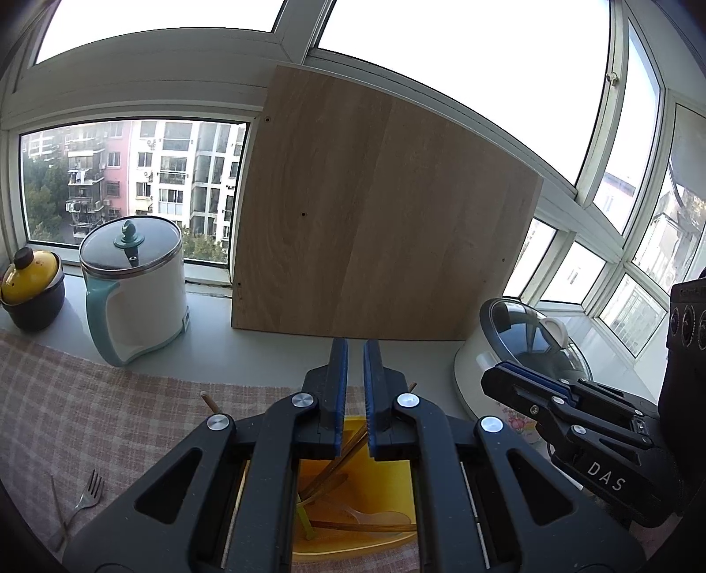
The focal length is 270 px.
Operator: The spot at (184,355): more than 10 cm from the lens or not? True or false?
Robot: true
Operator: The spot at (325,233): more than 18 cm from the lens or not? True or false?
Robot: true
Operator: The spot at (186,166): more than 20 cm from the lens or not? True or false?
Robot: true
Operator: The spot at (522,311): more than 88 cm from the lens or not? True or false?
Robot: false
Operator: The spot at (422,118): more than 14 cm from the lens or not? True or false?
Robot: true
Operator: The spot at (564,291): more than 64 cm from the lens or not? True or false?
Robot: true
